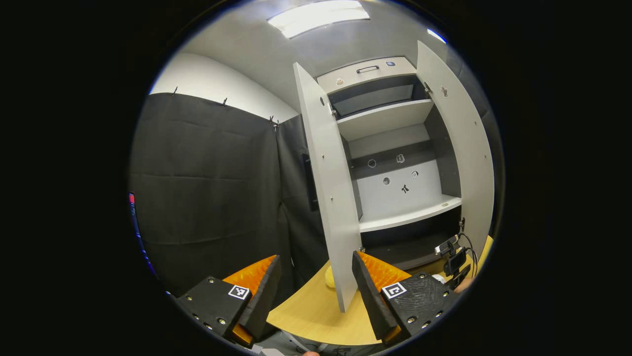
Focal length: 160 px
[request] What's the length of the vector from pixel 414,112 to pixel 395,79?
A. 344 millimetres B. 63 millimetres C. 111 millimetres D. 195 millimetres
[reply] D
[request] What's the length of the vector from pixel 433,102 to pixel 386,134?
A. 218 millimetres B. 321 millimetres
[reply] B
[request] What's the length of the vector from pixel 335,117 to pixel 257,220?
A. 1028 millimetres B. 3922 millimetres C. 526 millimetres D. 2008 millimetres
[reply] A
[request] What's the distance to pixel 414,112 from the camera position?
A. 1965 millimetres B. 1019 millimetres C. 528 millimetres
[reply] C
